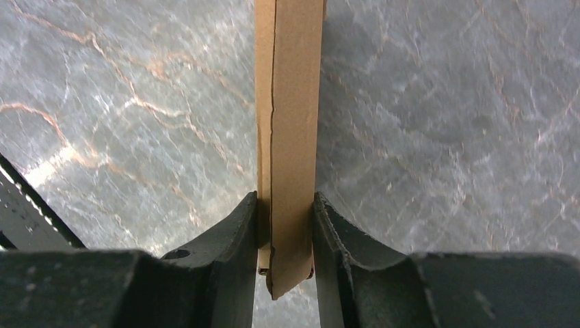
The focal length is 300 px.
estimated depth of the surface at (x=230, y=115)	8.0 inches
depth to the surface at (x=289, y=174)	4.8 inches
measured distance the surface at (x=267, y=82) to the surface at (x=345, y=197)	5.0 inches
